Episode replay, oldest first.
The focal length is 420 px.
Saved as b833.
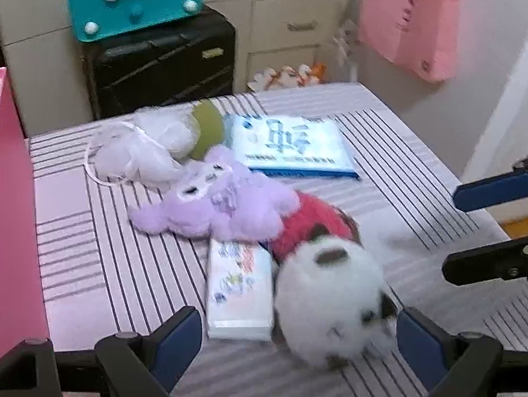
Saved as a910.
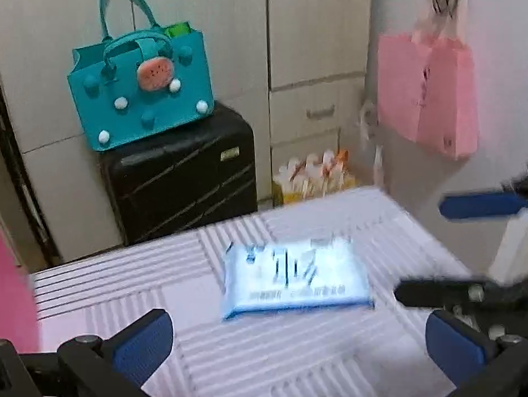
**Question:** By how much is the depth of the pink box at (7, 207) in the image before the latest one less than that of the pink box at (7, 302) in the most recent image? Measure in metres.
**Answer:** 0.043

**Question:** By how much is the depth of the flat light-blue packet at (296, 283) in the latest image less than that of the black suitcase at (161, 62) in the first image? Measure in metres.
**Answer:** 0.479

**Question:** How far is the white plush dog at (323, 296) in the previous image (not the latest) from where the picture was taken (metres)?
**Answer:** 0.227

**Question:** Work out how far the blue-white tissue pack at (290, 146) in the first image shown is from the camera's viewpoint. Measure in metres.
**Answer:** 0.386

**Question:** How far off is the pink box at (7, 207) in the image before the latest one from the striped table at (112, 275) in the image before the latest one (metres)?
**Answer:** 0.095

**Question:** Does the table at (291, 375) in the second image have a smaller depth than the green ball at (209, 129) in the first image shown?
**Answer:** Yes

